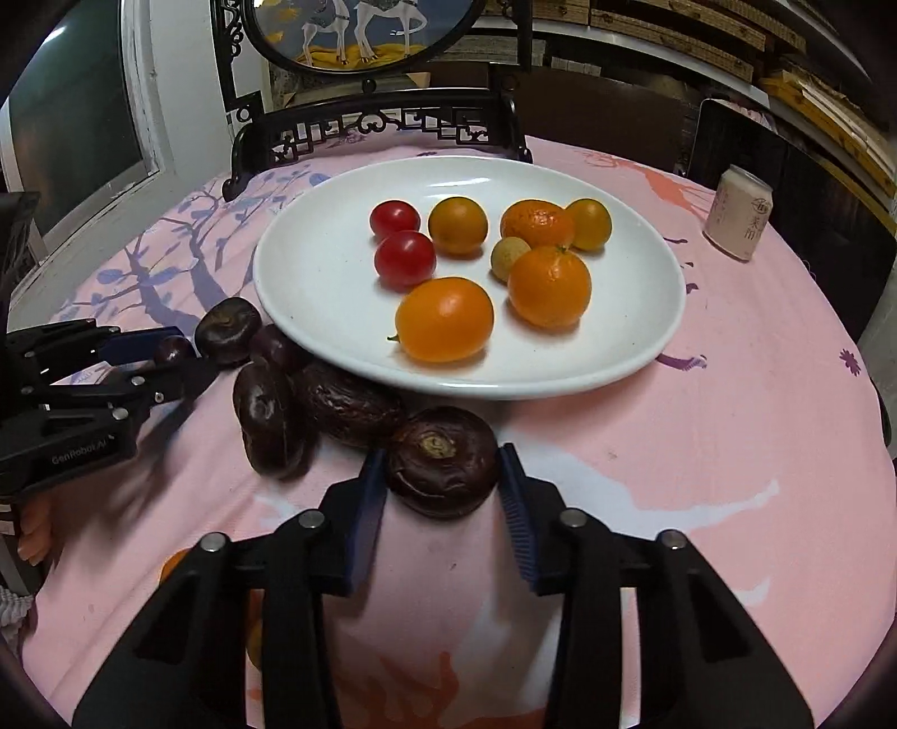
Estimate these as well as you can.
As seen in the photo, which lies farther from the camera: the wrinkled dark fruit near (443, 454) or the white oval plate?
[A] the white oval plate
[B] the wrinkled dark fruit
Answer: [A] the white oval plate
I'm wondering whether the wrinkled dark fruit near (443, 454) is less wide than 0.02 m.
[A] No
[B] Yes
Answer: [A] No
